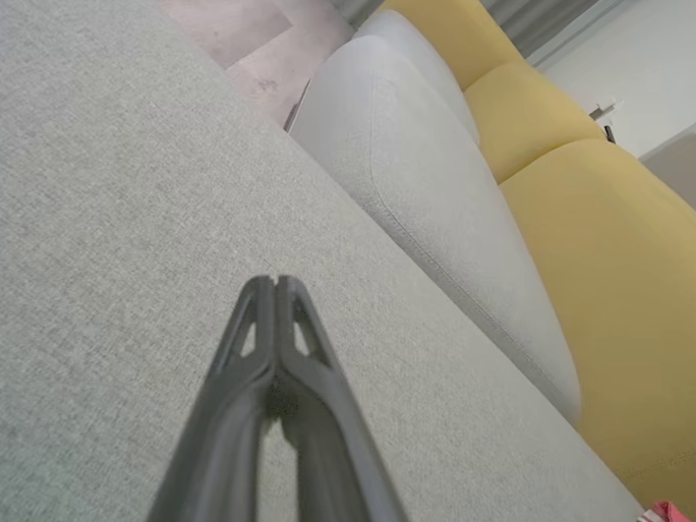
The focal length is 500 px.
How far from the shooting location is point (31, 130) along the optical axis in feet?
0.58

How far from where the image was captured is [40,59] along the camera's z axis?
0.672 feet

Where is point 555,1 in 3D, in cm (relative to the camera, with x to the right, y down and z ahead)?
(125.9, -159.6, 320.2)

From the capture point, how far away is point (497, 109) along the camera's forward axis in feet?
7.04

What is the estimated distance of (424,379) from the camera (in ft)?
1.04

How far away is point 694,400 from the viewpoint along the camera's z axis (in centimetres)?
79.9

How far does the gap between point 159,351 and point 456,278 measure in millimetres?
551

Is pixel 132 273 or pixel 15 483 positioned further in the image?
pixel 132 273

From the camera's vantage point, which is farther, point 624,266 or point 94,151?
point 624,266

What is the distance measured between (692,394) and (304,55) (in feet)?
5.68

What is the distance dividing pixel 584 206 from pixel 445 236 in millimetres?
780

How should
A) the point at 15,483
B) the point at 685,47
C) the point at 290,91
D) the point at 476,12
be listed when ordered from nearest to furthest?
the point at 15,483
the point at 290,91
the point at 685,47
the point at 476,12

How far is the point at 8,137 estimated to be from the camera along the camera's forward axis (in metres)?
0.17

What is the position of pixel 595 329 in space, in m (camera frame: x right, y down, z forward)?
(0.458, 0.127, 1.006)

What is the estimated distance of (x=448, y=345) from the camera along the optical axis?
15.11 inches

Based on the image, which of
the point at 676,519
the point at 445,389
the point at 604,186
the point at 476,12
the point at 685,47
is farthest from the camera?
the point at 476,12

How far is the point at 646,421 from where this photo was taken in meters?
0.82

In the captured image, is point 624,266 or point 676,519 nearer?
point 676,519

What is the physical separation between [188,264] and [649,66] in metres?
2.54

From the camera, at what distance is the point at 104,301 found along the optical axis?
16.4 cm

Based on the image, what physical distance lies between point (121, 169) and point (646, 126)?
7.006 feet

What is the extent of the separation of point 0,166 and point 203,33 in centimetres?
135.9

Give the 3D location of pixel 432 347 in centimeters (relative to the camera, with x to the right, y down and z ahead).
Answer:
(5.7, 6.0, 35.7)
